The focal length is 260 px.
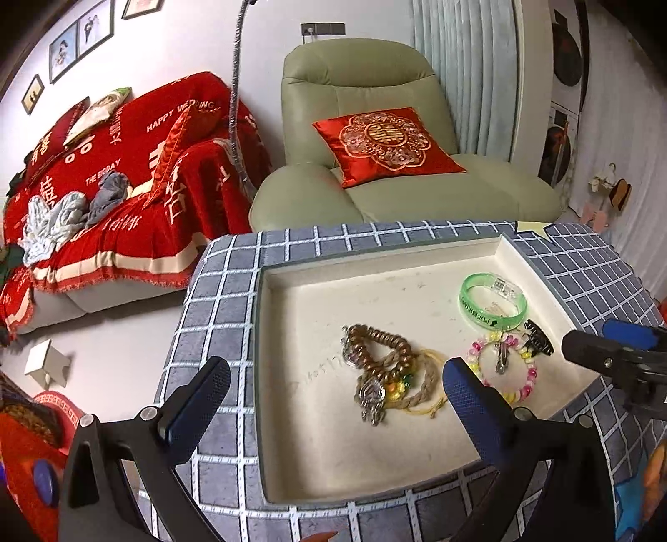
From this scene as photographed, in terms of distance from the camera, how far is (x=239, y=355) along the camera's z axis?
212 mm

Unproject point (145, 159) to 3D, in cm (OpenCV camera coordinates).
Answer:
(-97.8, -64.8, 92.9)

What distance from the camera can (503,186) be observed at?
0.644 meters

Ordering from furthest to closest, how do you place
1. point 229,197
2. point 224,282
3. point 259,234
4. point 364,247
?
point 229,197 > point 259,234 > point 364,247 > point 224,282

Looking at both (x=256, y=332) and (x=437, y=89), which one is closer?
(x=256, y=332)

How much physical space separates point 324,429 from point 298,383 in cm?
4.3

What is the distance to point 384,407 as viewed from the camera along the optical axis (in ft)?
0.553

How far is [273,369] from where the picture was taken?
0.198 meters

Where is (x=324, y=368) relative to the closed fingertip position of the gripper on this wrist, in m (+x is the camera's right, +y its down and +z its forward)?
(-0.010, 0.032, 0.069)

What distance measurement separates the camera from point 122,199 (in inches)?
34.05

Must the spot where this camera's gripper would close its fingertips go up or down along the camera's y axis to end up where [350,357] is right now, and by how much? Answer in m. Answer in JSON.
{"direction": "down", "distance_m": 0.022}

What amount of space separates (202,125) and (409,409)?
38.43 inches

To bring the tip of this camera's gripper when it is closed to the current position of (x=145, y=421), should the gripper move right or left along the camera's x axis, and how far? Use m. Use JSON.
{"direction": "left", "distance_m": 0.061}

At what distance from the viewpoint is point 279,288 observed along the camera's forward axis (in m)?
0.264

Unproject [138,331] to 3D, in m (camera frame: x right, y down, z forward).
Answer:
(-0.909, 0.210, 0.910)

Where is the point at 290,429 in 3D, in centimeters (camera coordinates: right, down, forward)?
(-3.3, 10.4, 16.4)

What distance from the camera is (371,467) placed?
0.141 meters

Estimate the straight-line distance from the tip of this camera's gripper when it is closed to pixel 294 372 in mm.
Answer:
84

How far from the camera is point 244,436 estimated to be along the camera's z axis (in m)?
0.162

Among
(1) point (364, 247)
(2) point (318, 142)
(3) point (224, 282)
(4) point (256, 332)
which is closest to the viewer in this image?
(4) point (256, 332)

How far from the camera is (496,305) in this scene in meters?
0.231

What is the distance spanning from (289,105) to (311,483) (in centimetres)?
115.5

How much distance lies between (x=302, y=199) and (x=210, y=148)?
353mm

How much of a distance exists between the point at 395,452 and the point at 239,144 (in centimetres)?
111.3

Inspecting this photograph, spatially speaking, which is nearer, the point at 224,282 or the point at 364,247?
the point at 224,282

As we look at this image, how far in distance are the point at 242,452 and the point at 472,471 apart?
0.169 metres

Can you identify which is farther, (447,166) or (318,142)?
(318,142)
